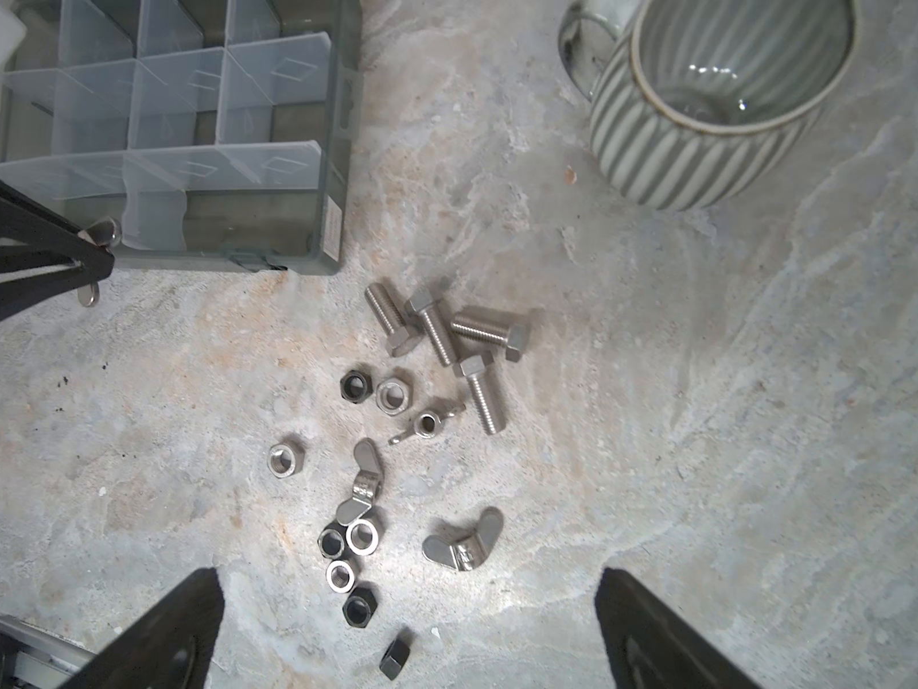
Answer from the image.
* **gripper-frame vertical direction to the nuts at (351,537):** down
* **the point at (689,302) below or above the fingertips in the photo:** above
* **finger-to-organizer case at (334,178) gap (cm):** 24.5
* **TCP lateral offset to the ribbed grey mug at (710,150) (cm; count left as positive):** -14.1
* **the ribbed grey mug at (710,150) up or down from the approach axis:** up
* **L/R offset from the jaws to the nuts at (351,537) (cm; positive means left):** +3.5
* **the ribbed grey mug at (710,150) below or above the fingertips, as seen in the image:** above
